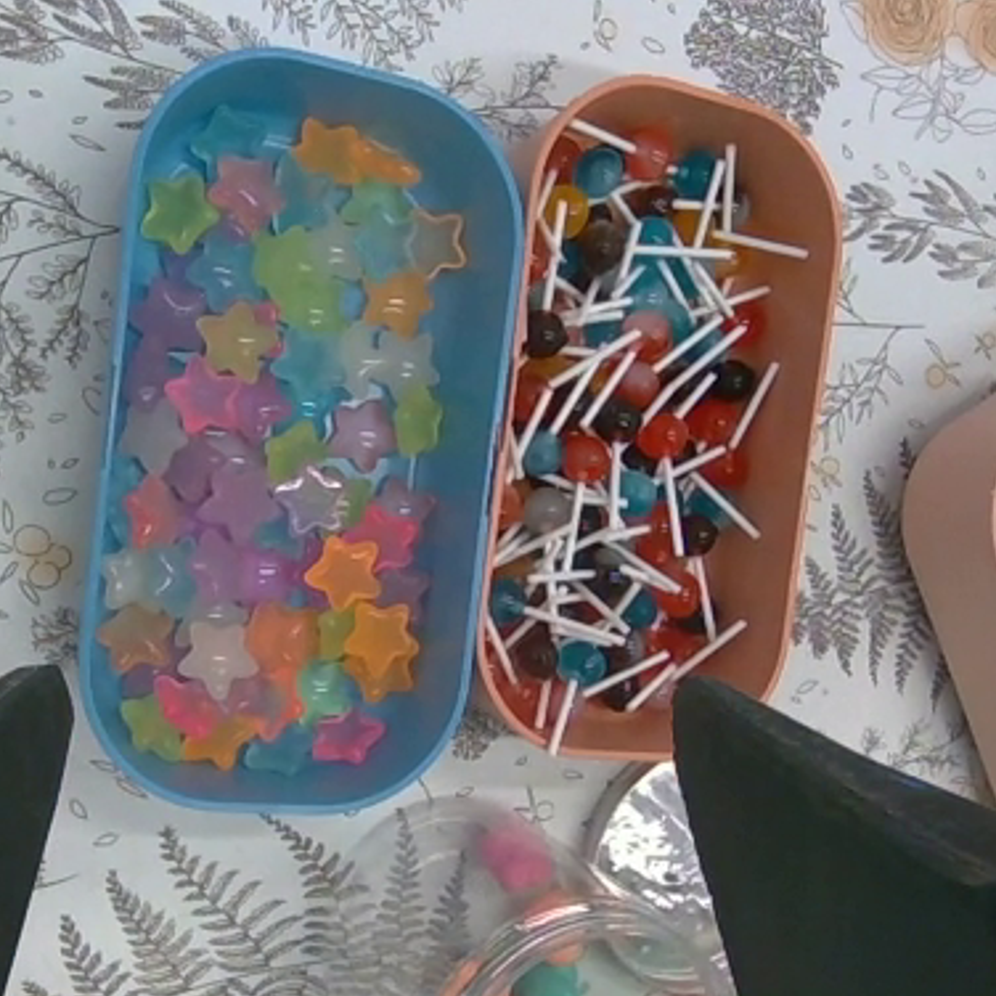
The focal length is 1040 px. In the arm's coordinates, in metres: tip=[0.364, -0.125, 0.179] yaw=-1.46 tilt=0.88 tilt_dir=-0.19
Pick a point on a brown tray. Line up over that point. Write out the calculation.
Brown tray: at (984, 486)
Where the gripper would land: (197, 615)
Gap right in the picture ≈ 0.244 m
Gap up in the picture ≈ 0.037 m
Picture right, in the arm's axes = (cos(yaw), sin(yaw)) = (cos(-1.46), sin(-1.46)) = (0.111, -0.994)
Picture up, in the arm's axes = (-sin(yaw), cos(yaw)) = (0.994, 0.111)
Move = gap right * picture right + gap up * picture up = 0.244 * (0.111, -0.994) + 0.037 * (0.994, 0.111) = (0.064, -0.238) m
New position = tip + move = (0.364, -0.125) + (0.064, -0.238) = (0.428, -0.363) m
Length of the move = sqrt(0.064^2 + (-0.238)^2) = 0.246 m
Lined up before the move (within 0.02 m)? 0.246 >= 0.02, so no
